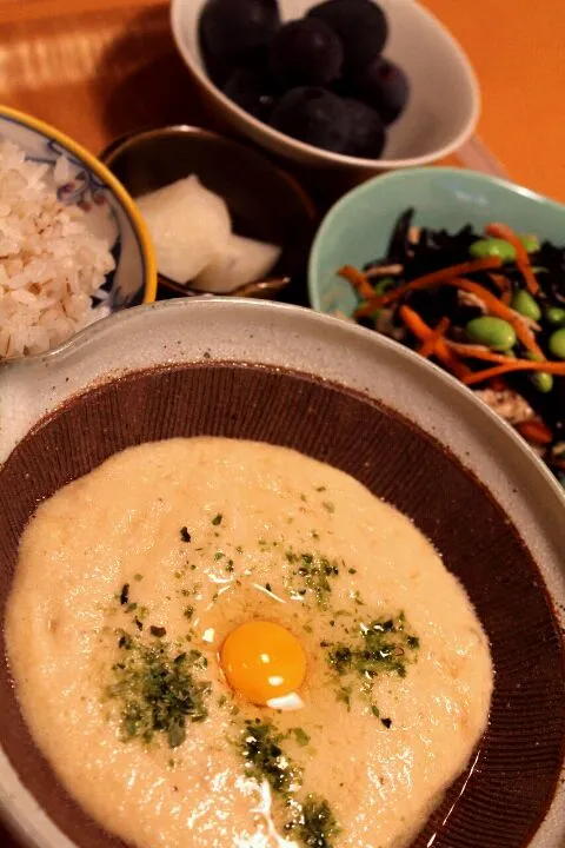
**Question:** Depth reading at the dark purple grape at <313, 118>? Use a full sentence.
**Answer:** The distance from the camera to the dark purple grape at <313, 118> is 44.0 centimeters.

**Question:** The dark purple grape at <313, 118> — real length? Use a full sentence.
**Answer:** Lengthwise, the dark purple grape at <313, 118> comes in at around 2.8 centimeters.

**Question:** Could you tell me the width of the dark purple grape at <313, 118>? Use a full sentence.
**Answer:** The dark purple grape at <313, 118> is approximately 2.0 centimeters in width.

